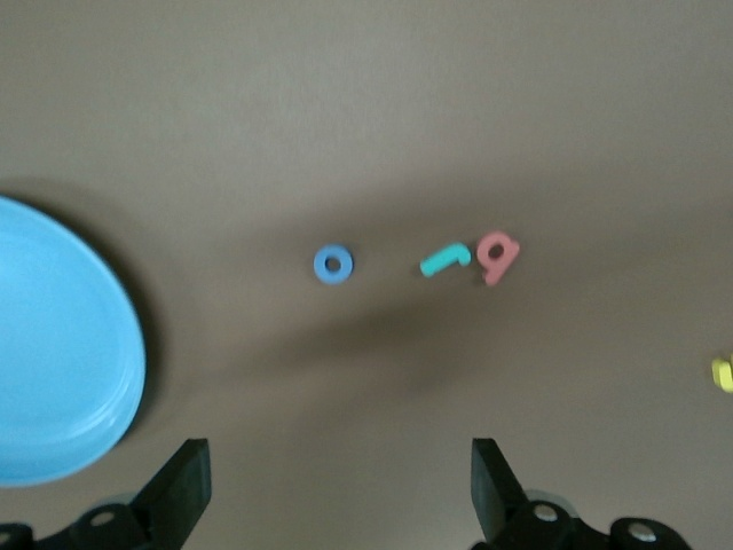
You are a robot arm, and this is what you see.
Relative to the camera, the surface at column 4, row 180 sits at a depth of 0.272 meters.
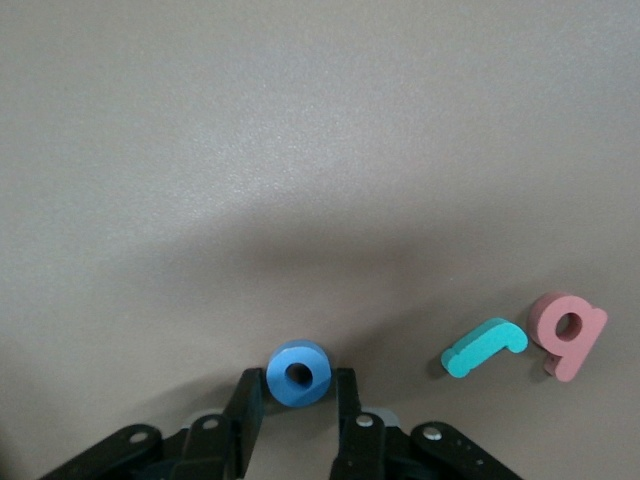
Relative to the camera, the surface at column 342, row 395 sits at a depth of 0.137 meters.
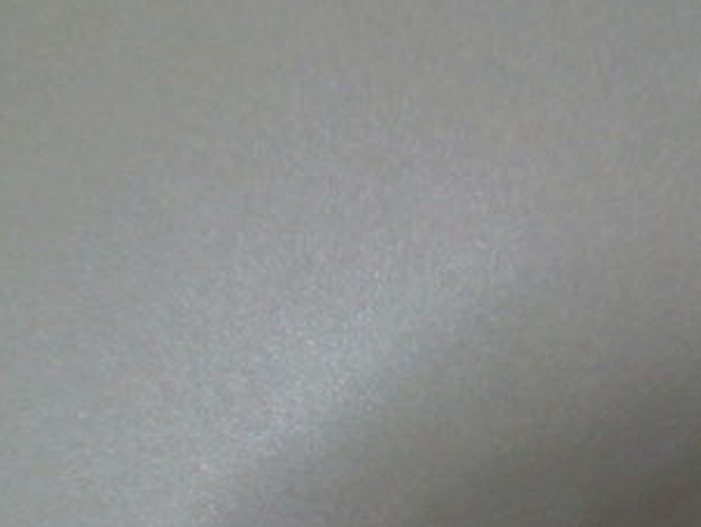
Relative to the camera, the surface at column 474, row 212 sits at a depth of 0.165 meters.
